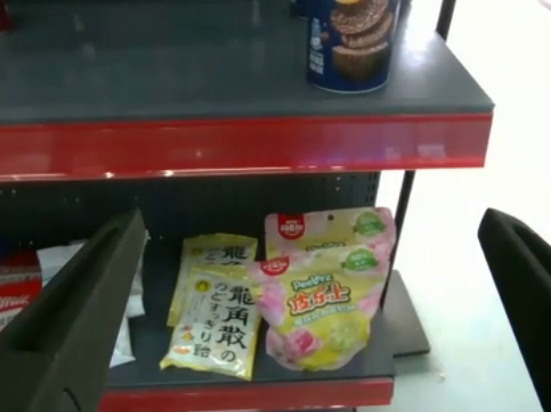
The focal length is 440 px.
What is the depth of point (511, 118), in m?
2.158
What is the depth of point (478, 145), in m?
0.332
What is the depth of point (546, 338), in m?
0.096
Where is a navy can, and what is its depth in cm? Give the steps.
Position in the image: (352, 24)
Endpoints: (309, 46), (391, 46)
Size in the image = 391 - 309 = 82 px
Real size ≈ 6.0 cm
Distance = focal length · real size / size in the image = 440 · 6.0 / 82 = 32.2 cm
